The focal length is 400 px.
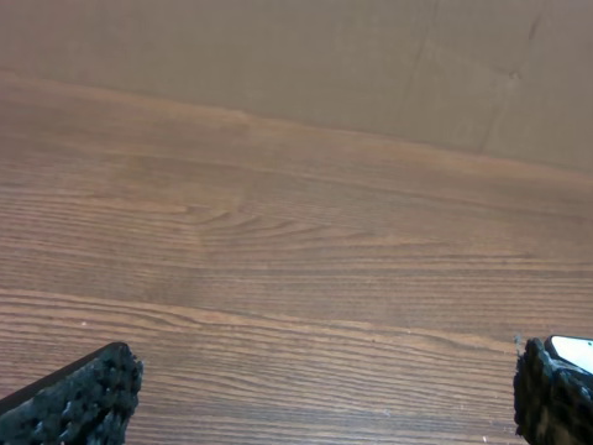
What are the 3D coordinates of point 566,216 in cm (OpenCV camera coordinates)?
(35.6, -0.7, 49.7)

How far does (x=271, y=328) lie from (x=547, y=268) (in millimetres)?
303

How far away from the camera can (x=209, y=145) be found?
0.508 meters

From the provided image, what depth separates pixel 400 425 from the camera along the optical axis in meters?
0.250

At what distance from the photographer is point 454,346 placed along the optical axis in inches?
12.00

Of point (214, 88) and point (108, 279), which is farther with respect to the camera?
point (214, 88)

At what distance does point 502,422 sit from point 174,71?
1.856 ft

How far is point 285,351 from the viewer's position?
0.932 ft

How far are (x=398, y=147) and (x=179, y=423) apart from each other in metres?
0.472

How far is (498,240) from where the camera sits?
43.0 centimetres

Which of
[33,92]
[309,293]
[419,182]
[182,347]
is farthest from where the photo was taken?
[33,92]

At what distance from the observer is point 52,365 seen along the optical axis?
0.257 meters

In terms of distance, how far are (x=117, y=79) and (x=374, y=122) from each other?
377mm

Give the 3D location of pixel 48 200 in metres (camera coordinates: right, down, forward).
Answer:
(-0.222, -0.019, 0.380)

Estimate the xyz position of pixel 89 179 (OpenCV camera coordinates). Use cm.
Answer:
(-20.3, -4.2, 41.5)

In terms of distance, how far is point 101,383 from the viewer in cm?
8.5

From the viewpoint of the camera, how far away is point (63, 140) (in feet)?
1.533

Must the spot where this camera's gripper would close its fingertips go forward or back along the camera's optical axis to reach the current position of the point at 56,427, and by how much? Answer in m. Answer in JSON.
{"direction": "back", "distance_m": 0.022}

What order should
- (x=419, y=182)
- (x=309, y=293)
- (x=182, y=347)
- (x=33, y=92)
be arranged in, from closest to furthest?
(x=182, y=347)
(x=309, y=293)
(x=419, y=182)
(x=33, y=92)

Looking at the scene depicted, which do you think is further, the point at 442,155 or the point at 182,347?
the point at 442,155

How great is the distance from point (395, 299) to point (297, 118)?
0.362m

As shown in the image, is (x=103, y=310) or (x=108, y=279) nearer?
(x=103, y=310)

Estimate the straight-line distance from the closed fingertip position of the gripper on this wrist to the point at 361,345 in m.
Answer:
0.213

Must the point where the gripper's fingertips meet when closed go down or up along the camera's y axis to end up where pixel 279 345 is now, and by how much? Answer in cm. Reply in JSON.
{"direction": "down", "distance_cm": 5.4}

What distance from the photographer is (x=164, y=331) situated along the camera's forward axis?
0.285 meters

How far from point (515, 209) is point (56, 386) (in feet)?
1.744

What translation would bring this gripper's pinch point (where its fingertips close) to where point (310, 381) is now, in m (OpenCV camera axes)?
(0.002, 0.072, 0.173)
